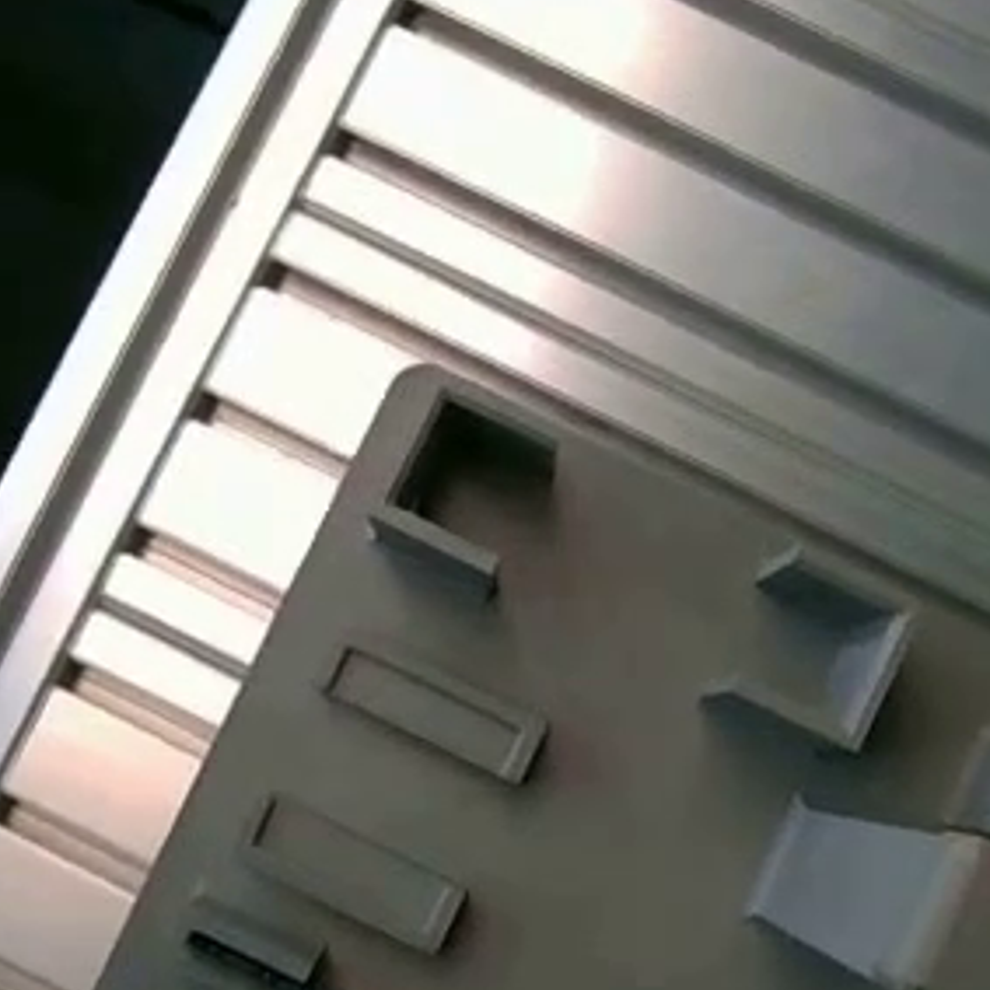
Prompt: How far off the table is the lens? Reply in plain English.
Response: It's 0.364m up.

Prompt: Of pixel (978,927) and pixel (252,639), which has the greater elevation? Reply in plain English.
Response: It's pixel (978,927).

